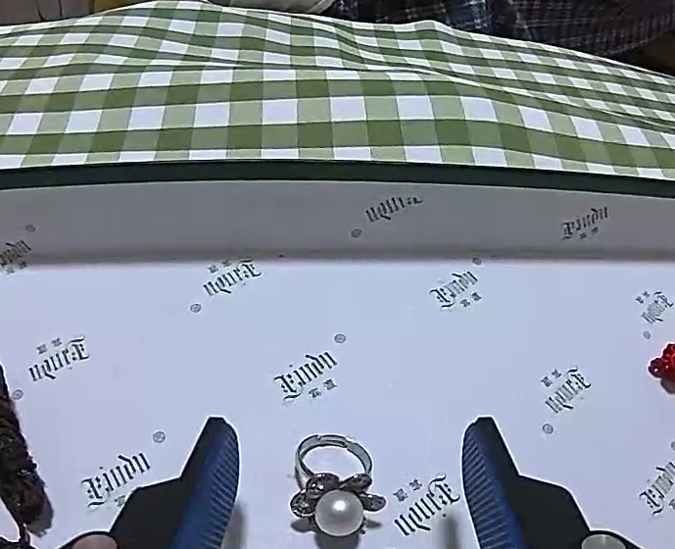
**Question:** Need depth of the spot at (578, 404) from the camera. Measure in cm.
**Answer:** About 16.9 cm.

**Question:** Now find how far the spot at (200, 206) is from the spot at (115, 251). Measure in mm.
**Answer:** Just about 34 mm.

